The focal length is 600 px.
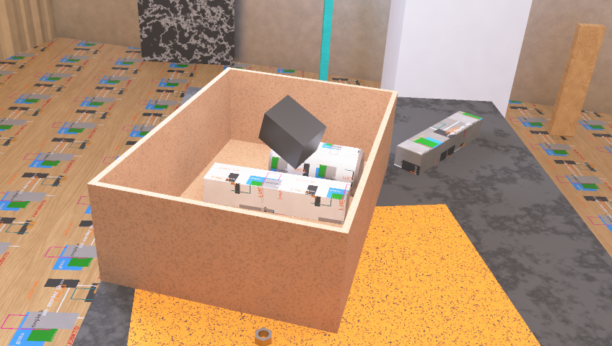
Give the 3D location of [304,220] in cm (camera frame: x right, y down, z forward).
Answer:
(-0.1, 6.0, 76.1)

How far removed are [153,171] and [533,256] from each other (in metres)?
0.470

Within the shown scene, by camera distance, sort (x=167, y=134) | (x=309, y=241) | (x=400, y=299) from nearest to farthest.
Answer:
(x=309, y=241) → (x=400, y=299) → (x=167, y=134)

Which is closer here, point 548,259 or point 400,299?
point 400,299

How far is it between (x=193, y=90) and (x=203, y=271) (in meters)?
0.617

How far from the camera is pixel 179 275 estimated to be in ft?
1.994

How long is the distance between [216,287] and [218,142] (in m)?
0.344

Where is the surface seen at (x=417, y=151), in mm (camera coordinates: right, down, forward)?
(166, -33, 886)

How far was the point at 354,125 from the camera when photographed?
0.891 meters

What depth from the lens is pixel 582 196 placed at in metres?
2.583

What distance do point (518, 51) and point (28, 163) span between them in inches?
79.26

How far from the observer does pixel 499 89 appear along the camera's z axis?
1919 millimetres

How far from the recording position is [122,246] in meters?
0.609

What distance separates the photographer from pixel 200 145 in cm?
83.7

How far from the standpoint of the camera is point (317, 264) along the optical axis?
0.556 meters

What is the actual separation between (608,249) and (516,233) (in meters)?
1.717

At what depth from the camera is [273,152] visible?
0.801 meters

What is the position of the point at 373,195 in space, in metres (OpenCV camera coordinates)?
(0.084, 0.028, 0.741)

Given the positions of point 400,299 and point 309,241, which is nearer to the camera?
point 309,241

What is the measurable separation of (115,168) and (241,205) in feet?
0.651

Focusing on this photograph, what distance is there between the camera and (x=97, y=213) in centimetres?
59.7

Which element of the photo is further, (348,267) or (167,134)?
(167,134)

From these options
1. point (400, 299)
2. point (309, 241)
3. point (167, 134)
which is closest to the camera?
point (309, 241)
